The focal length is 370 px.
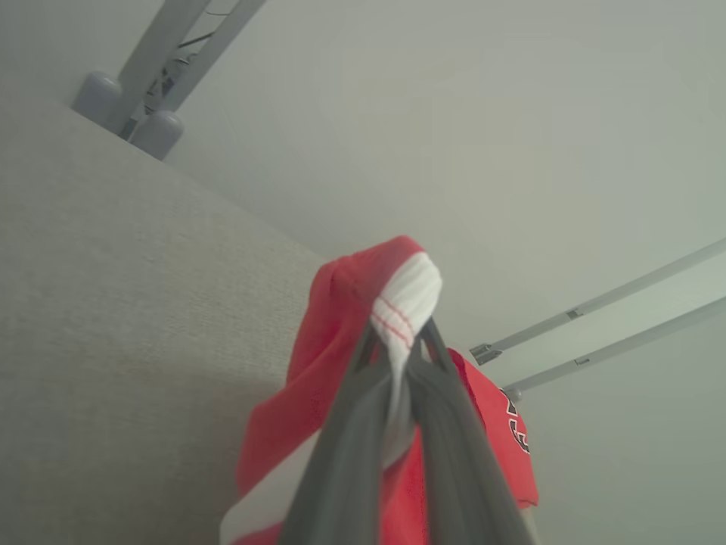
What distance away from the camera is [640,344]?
895 mm

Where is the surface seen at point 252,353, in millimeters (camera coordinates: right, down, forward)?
(-73, 54, 261)

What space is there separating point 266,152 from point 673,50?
24.73 inches

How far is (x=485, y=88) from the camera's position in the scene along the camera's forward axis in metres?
0.522

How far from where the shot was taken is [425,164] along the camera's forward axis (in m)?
0.621

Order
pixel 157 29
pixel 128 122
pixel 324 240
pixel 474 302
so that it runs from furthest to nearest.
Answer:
pixel 474 302 → pixel 324 240 → pixel 128 122 → pixel 157 29

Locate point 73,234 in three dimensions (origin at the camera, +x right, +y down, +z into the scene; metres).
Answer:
(-0.154, -0.020, 0.214)

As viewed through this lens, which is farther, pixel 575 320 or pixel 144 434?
pixel 575 320

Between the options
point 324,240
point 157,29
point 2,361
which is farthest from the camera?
point 324,240

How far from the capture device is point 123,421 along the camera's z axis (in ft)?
0.605

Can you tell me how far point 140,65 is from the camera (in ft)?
1.571

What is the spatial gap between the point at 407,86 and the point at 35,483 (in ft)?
1.747

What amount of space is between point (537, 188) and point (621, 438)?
2.139 feet

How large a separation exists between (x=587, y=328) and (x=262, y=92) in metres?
0.995

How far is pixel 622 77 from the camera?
514 mm

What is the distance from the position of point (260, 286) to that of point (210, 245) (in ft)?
0.154

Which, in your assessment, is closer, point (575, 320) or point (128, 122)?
point (128, 122)

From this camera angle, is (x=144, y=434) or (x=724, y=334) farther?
(x=724, y=334)

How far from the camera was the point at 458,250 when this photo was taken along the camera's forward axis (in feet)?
2.617

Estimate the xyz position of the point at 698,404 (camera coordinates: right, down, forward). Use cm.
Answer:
(76.7, 30.6, 77.0)

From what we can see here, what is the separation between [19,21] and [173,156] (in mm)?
217

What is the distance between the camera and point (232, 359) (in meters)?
0.247

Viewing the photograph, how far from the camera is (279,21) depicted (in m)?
0.446
